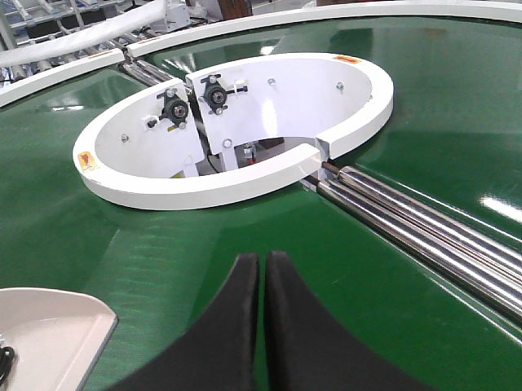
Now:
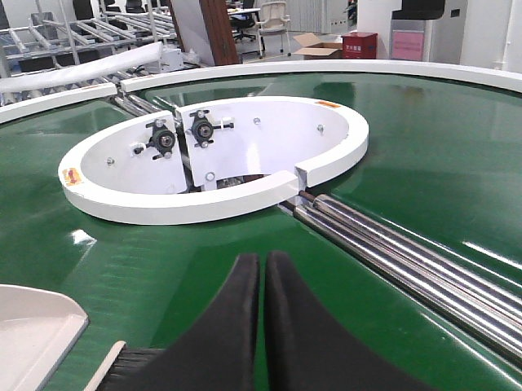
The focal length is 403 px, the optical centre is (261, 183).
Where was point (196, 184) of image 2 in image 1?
[213, 152]
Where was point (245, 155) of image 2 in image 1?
[262, 119]
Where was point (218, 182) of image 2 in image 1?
[235, 148]
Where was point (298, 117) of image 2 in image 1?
[315, 75]
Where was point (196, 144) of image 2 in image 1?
[210, 111]
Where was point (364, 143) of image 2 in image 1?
[390, 105]
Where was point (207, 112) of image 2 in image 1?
[219, 76]
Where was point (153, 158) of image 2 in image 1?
[168, 130]
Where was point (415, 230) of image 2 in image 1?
[450, 204]
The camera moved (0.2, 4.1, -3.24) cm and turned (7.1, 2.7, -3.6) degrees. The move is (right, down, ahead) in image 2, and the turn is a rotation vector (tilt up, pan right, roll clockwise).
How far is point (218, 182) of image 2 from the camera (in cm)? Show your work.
Match in image 1: (235, 148)
Lens distortion: small
Without the rotation = (235, 148) rotated by (-7.1, -2.7, 3.6) degrees = (217, 196)
Disparity in y = 196 - 182 = 14 px
Pixels from centre = 196 - 183 = 13 px
Depth = (focal length * move down - pixels from centre * move ahead) / disparity = (403 * 4.1 - 13 * (-3.24)) / 14 = (1652.3 - (-42.12)) / 14 = 1694.42 / 14 = 121.0 cm
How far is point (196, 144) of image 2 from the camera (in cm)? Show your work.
Match in image 1: (210, 111)
Lens distortion: small
Without the rotation = (210, 111) rotated by (-7.1, -2.7, 3.6) degrees = (195, 158)
Disparity in y = 158 - 144 = 14 px
Pixels from centre = 158 - 183 = -25 px
Depth = (focal length * move down - pixels from centre * move ahead) / disparity = (403 * 4.1 - (-25) * (-3.24)) / 14 = (1652.3 - 81) / 14 = 1571.3 / 14 = 112.2 cm
